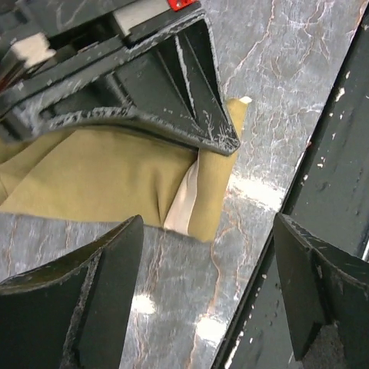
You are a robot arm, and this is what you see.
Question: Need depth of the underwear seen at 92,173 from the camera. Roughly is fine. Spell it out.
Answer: twenty centimetres

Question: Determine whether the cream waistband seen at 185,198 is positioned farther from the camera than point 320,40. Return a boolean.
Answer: false

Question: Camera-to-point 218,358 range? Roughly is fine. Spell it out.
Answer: twenty centimetres

